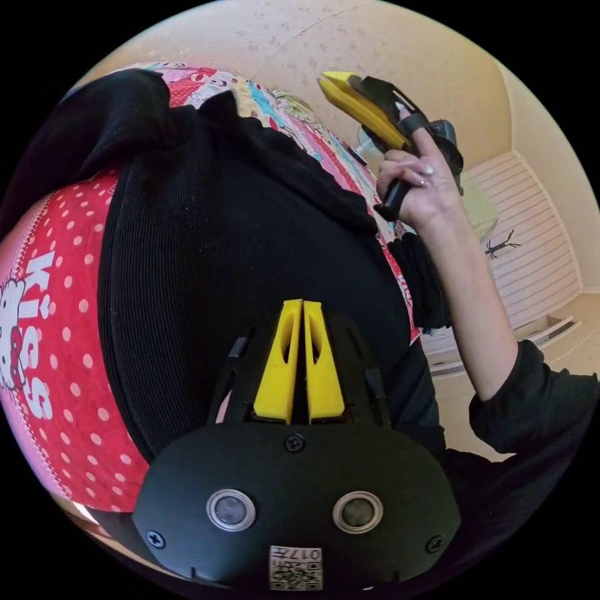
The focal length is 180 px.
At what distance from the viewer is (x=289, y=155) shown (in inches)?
15.19

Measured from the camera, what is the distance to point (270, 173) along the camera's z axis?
0.30 meters
